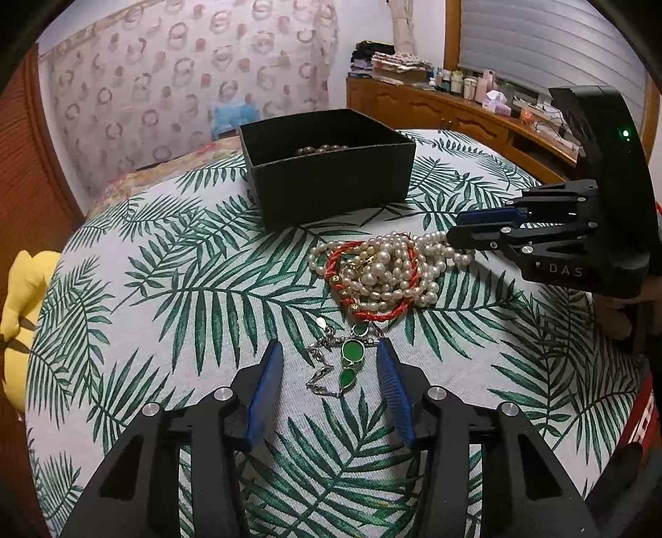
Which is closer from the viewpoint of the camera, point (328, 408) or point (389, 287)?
point (328, 408)

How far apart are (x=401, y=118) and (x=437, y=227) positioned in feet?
5.442

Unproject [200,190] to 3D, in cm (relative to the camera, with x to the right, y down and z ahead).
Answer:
(-14.3, -10.0, 24.1)

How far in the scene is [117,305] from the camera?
0.481 feet

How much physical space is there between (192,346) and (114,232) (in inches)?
8.04

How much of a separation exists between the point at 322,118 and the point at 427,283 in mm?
217

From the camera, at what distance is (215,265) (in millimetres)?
170

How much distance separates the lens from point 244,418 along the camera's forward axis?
0.224 feet

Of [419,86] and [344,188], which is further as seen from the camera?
[419,86]

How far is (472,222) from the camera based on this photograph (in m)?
0.175

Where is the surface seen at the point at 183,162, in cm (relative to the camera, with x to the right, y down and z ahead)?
(-74.2, -60.6, 102.6)

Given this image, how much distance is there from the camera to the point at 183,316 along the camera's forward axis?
0.143 m

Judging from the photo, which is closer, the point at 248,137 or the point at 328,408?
the point at 328,408

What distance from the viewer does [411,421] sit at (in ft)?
0.223

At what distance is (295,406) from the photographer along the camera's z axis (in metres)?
0.111

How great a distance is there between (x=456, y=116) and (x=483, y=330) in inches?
56.07

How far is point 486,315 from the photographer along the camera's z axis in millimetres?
140
